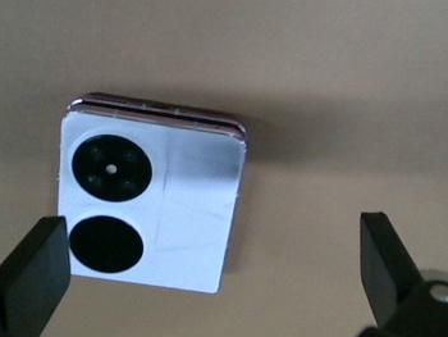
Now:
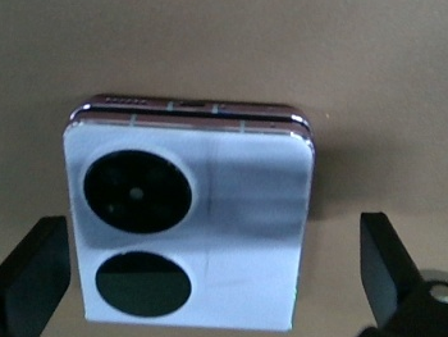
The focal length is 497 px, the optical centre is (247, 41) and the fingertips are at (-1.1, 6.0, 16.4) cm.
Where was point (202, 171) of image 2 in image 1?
[162, 157]
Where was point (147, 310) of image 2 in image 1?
[107, 266]
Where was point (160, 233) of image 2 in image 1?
[125, 203]
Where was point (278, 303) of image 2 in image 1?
[209, 269]
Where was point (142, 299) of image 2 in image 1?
[104, 256]
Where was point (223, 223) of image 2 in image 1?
[173, 199]
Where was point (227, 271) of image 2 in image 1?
[172, 238]
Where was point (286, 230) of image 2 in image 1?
[220, 208]
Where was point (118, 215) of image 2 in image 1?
[95, 185]
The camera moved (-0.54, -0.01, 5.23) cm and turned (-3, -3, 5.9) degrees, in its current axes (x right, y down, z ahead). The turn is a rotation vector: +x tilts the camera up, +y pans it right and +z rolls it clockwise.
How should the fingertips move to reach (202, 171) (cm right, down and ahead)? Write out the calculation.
Same point in image 1: (162, 157)
Lens distortion: small
Corrected for the turn = (162, 157) rotated by (3, 3, -5.9) degrees = (200, 136)
Parallax in y = 136 - 171 = -35 px
Pixels from centre = 136 - 41 = 95 px
Depth = (focal length * move down - pixels from centre * move ahead) / parallax = (497 * (-0.01) - 95 * 5.23) / (-35) = (-4.97 - 496.85) / (-35) = -501.82 / (-35) = 14.3 cm
Right of the camera = (x - centre x) * depth / focal length = (202 - 247) * 14.3 / 497 = -1.3 cm
Down from the camera = (y - centre y) * depth / focal length = (171 - 41) * 14.3 / 497 = 3.7 cm
Offset = (right, down, depth) - fingertips = (-1.3, 3.7, 14.3) - (-1.1, 6.0, 16.4) = (-0.2, -2.3, -2.1) cm
Would closing now pinch that exact spot? no
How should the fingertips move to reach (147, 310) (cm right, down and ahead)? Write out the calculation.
Same point in image 1: (107, 266)
Lens distortion: small
Corrected for the turn = (107, 266) rotated by (3, 3, -5.9) degrees = (159, 244)
Parallax in y = 244 - 310 = -66 px
Pixels from centre = 244 - 41 = 203 px
Depth = (focal length * move down - pixels from centre * move ahead) / parallax = (497 * (-0.01) - 203 * 5.23) / (-66) = (-4.97 - 1061.69) / (-66) = -1066.66 / (-66) = 16.2 cm
Right of the camera = (x - centre x) * depth / focal length = (147 - 247) * 16.2 / 497 = -3.3 cm
Down from the camera = (y - centre y) * depth / focal length = (310 - 41) * 16.2 / 497 = 8.8 cm
Offset = (right, down, depth) - fingertips = (-3.3, 8.8, 16.2) - (-1.1, 6.0, 16.4) = (-2.2, 2.8, -0.2) cm
Would closing now pinch that exact spot? no
